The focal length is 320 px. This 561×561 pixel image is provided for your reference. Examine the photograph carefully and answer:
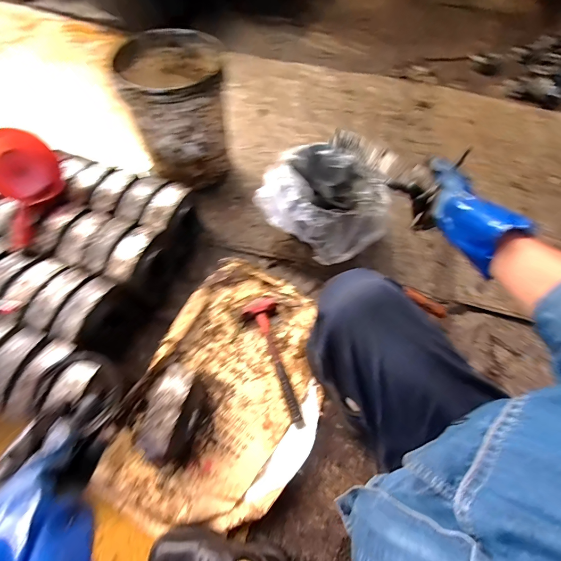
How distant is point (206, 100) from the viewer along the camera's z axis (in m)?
0.81

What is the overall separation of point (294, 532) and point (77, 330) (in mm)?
629

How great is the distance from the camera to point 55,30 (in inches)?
54.79

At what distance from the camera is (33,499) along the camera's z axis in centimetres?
27.9

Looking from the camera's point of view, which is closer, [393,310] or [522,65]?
[393,310]

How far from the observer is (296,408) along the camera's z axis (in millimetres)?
778

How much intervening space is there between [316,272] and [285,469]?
50.3cm

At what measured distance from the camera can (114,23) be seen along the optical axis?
1.45 meters

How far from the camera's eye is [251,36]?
151.7 centimetres

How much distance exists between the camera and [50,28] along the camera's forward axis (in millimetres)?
1393

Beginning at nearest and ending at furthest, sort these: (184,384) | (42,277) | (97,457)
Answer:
(97,457)
(184,384)
(42,277)

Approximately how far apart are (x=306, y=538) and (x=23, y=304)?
2.583ft

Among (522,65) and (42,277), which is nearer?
(42,277)

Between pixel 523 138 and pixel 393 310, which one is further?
pixel 523 138

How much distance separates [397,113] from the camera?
121.5 centimetres

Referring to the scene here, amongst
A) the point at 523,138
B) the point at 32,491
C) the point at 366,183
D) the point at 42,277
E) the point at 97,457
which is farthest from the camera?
the point at 523,138

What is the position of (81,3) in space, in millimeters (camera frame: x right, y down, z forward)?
(-866, -1207, 1400)

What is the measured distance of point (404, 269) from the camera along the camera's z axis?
37.58 inches

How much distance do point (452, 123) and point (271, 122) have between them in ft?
2.15

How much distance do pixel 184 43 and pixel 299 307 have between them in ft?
2.72

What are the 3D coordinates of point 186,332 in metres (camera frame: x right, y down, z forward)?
(-0.246, 0.137, 0.838)

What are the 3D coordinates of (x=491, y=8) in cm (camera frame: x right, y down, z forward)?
(88.6, -114.3, 135.3)

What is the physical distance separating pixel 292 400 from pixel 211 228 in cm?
57.3
